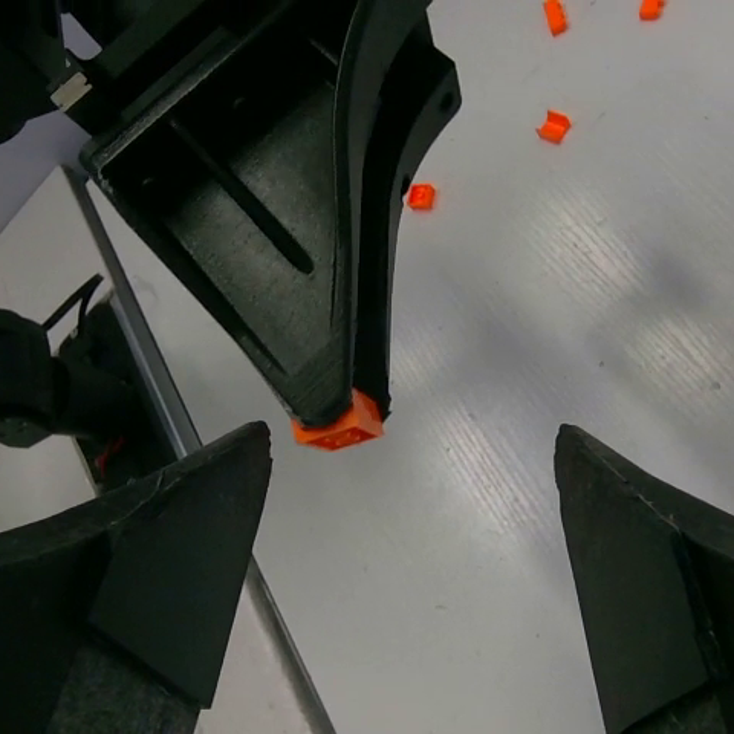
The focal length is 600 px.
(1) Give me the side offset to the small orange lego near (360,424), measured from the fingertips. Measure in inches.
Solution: 0.5 inches to the left
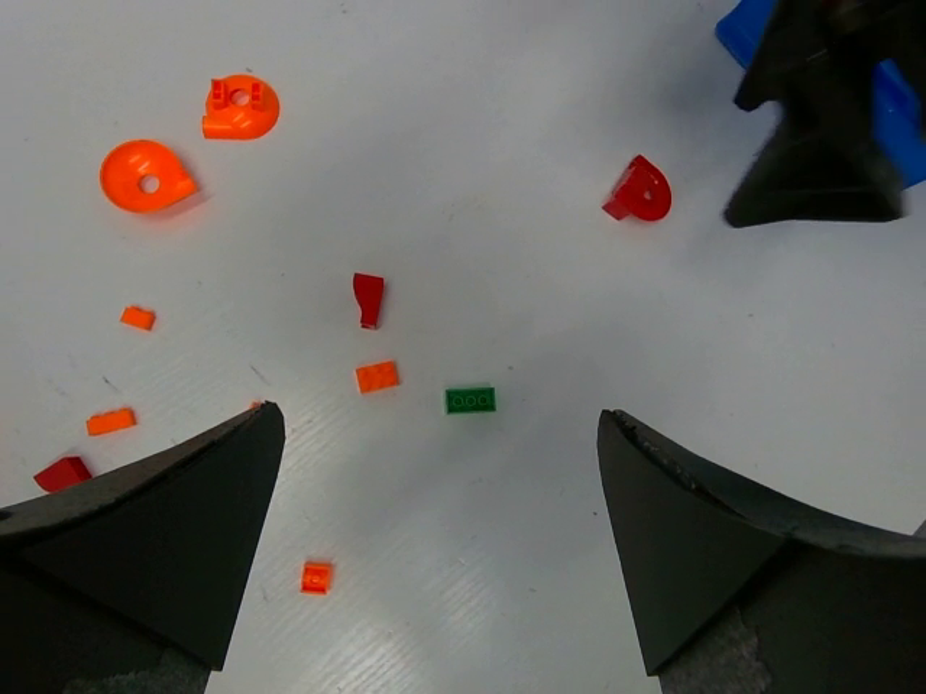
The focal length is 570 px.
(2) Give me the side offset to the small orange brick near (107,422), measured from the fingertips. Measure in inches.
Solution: 8.1 inches to the left
